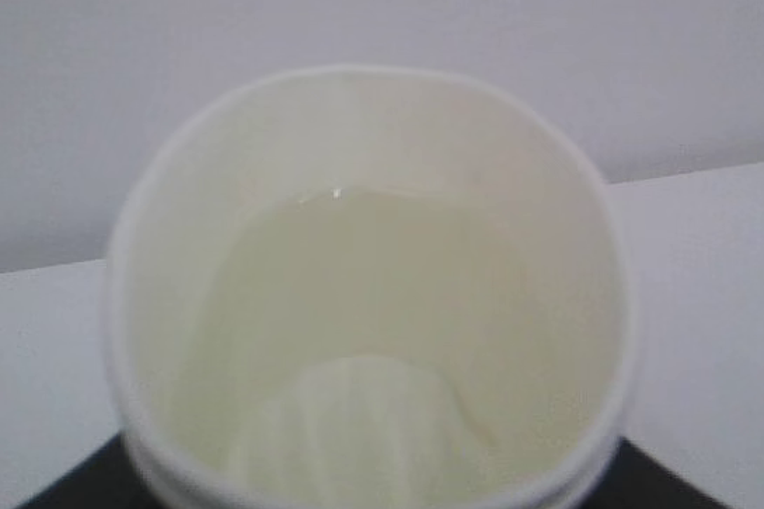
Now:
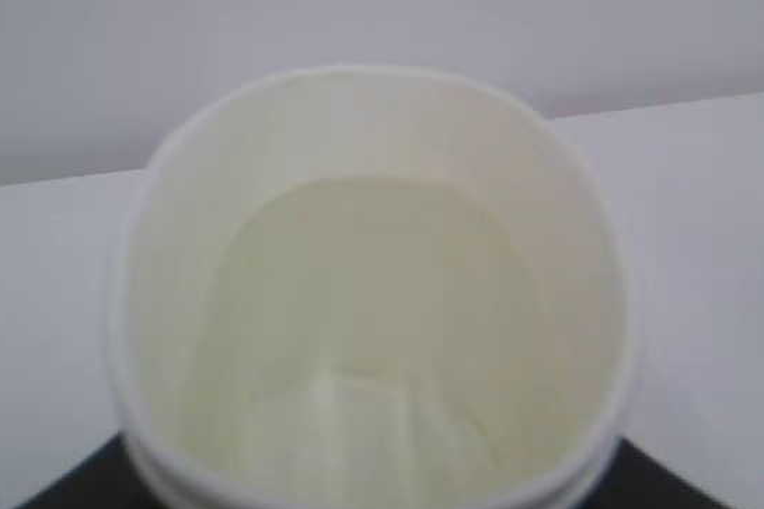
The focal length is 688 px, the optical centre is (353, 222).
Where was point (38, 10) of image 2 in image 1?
out of view
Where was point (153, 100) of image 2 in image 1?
[106, 194]
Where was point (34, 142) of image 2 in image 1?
out of view
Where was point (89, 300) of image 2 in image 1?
[41, 412]
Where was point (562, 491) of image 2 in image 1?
on the gripper
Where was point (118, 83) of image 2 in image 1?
[72, 180]
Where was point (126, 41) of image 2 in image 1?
[81, 142]
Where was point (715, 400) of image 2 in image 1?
hidden
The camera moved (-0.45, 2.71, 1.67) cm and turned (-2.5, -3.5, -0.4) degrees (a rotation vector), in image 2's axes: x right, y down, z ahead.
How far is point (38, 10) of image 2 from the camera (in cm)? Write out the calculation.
In image 1: out of view, so can't triangulate
Depth ~ 27.7 cm
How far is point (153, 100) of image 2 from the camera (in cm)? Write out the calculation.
In image 1: (106, 194)
Lens distortion: small
Without the rotation = (106, 194) rotated by (2.5, 3.5, 0.4) degrees = (152, 163)
Disparity in y = 163 - 100 = 63 px
Pixels from centre = 163 - 222 = -59 px
Depth = (focal length * move down - pixels from centre * move ahead) / disparity = (688 * 2.71 - (-59) * 1.67) / 63 = (1864.48 - (-98.53)) / 63 = 1963.01 / 63 = 31.2 cm
